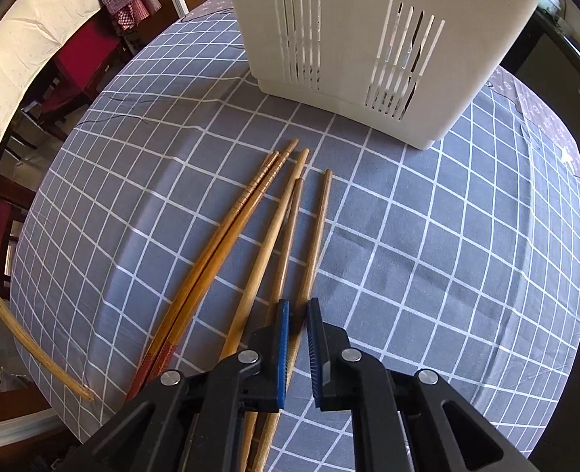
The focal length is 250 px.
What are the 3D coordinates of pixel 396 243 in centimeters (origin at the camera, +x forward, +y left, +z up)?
(13.1, -6.0, -0.4)

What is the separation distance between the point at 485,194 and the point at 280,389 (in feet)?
0.577

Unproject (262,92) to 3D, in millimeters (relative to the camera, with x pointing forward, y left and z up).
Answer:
(164, 21, 108)

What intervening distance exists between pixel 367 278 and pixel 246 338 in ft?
0.242

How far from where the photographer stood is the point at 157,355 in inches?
4.77

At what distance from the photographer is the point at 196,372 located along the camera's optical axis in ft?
0.399

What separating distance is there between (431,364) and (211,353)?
0.418 ft

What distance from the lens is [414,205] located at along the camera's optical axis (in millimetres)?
136

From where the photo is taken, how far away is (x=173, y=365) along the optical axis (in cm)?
12.3

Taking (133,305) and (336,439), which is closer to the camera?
(336,439)

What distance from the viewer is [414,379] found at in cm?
6.4

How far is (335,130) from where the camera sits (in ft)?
0.497

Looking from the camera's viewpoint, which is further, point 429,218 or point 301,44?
point 429,218

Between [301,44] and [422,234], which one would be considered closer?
[301,44]

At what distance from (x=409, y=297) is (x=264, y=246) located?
86 millimetres

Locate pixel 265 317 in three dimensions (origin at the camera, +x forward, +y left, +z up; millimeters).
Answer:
(127, 13, -43)

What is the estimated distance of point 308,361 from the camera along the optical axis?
120 millimetres

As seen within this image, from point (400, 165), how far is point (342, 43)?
8.3 centimetres

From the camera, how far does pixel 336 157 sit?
5.77 inches

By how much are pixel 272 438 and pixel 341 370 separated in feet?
0.280

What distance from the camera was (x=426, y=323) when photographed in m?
0.119
